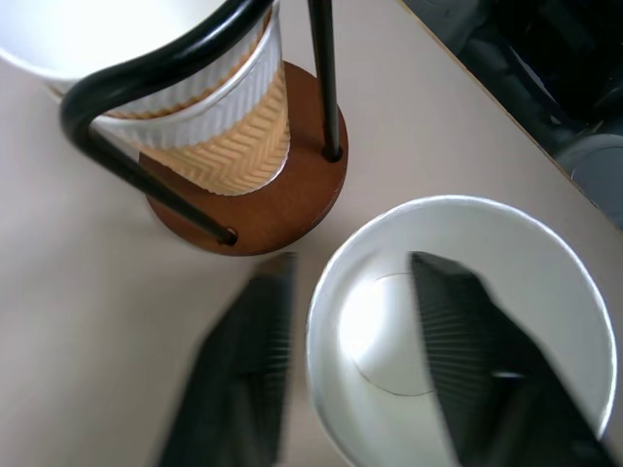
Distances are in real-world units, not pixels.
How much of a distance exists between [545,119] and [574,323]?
32.2 centimetres

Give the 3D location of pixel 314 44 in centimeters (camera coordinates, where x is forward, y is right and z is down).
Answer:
(10.3, 0.1, -5.2)

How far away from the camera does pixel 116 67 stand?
0.063 metres

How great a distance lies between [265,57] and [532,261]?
3.55 inches

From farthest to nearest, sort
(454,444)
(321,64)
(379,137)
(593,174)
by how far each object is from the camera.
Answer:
(593,174)
(379,137)
(321,64)
(454,444)

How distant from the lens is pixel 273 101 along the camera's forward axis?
0.409 feet

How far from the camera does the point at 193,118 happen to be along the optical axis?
0.326 ft

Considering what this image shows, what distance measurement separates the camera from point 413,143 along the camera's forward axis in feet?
0.637

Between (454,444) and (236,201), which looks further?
(236,201)

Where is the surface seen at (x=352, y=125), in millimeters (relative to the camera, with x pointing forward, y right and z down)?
(197, 21, -56)

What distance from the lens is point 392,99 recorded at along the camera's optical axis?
0.199m

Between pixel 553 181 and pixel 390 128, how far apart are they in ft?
0.277

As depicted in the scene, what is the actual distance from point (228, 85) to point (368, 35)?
143 mm

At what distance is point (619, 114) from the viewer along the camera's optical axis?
29.4 cm

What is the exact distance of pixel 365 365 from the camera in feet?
0.528

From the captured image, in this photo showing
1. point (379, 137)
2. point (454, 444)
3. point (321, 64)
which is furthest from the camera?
point (379, 137)

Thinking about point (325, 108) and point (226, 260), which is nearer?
point (325, 108)

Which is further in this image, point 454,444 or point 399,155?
point 399,155

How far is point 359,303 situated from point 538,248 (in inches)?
3.12

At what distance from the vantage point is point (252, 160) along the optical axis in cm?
14.6

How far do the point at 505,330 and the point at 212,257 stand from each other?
0.467 feet

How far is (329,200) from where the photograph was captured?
18.6 centimetres

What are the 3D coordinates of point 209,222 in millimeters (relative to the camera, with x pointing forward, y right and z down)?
(156, -42, -5)
